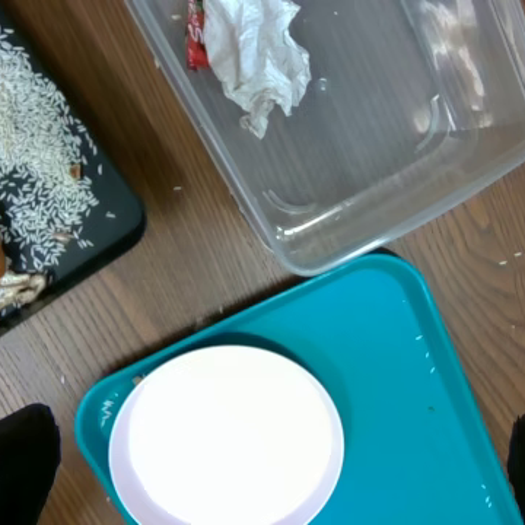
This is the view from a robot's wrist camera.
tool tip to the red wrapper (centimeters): 28.7
